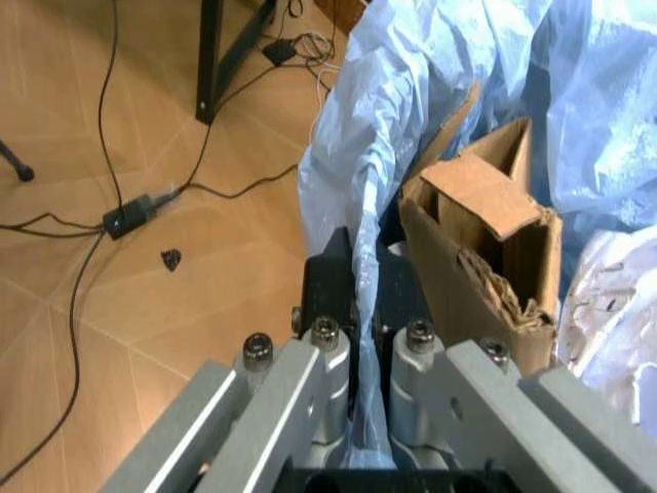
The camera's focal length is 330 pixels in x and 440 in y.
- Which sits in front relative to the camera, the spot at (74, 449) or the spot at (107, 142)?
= spot at (74, 449)
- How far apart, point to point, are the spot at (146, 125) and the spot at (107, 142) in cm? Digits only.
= 12.9
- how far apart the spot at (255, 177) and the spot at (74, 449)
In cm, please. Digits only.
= 75.0
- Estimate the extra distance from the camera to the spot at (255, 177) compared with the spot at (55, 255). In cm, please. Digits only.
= 34.7
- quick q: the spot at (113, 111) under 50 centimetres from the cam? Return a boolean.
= False
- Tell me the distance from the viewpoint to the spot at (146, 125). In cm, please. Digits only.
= 110.5
